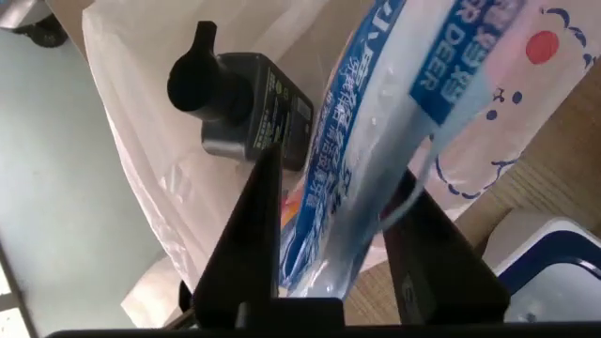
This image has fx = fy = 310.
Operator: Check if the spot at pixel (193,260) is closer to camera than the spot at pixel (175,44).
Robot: yes
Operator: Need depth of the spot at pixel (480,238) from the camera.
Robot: From where the picture was taken, the spot at pixel (480,238) is about 8.1 inches away.
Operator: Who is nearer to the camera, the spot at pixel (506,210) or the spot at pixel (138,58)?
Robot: Of the spot at pixel (138,58) and the spot at pixel (506,210), the one nearer the lens is the spot at pixel (506,210).
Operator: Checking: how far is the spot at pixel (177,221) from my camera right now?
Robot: From the lens, the spot at pixel (177,221) is about 7.8 inches away.
